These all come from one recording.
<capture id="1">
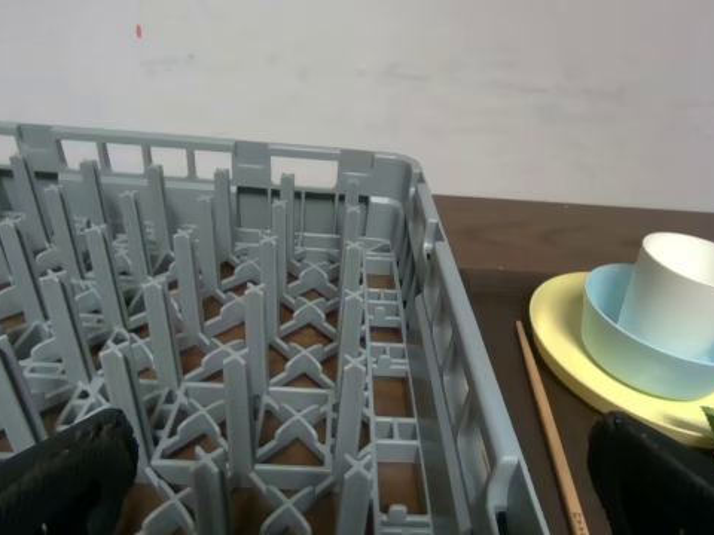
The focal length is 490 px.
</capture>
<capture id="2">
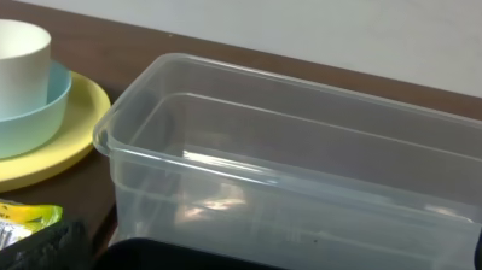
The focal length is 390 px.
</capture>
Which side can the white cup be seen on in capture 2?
left
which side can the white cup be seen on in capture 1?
right
